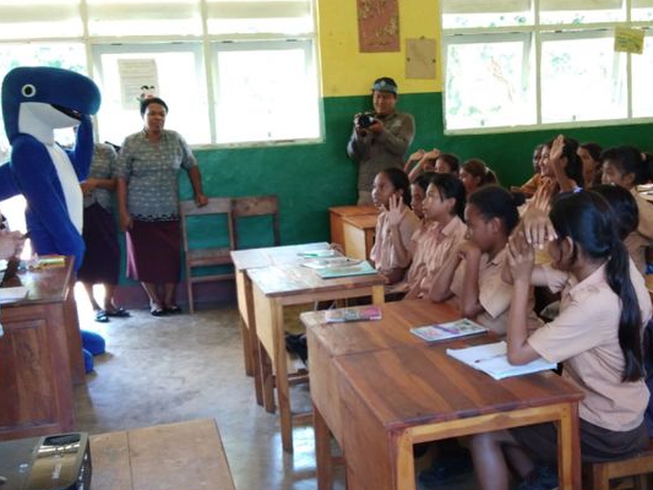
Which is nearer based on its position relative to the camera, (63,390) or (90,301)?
(63,390)

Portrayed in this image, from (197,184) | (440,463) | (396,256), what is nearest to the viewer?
(440,463)

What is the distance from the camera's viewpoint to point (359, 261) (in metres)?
3.52

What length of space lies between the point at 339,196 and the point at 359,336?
4051mm

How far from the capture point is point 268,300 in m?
3.09

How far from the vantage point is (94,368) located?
4415 millimetres

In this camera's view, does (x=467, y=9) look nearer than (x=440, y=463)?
No

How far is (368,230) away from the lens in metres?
5.09

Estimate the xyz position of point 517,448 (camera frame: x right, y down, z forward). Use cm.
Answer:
(56, 60, 228)

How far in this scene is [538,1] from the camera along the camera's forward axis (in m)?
6.59

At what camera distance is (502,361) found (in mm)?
2020

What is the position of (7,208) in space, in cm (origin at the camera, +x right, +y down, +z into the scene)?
(-239, -27, 571)

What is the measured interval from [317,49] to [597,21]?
2.51m

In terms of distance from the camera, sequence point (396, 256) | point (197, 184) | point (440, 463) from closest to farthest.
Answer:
point (440, 463) → point (396, 256) → point (197, 184)

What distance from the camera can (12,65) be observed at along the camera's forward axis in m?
5.67

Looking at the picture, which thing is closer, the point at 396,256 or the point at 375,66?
the point at 396,256

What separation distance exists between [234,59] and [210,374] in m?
2.85

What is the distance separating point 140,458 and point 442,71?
17.4 ft

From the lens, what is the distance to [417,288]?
329 cm

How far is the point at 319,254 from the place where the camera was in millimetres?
3847

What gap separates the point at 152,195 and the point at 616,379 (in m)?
4.15

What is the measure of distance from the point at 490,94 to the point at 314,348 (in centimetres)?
467

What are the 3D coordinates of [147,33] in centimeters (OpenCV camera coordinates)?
(-136, -160, 581)
